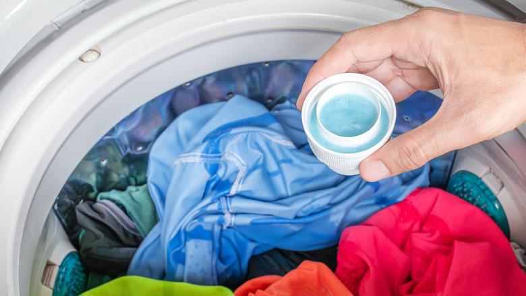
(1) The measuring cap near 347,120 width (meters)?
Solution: 0.060 meters or so.
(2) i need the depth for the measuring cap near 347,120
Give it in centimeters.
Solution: 48.2 centimeters from the camera.
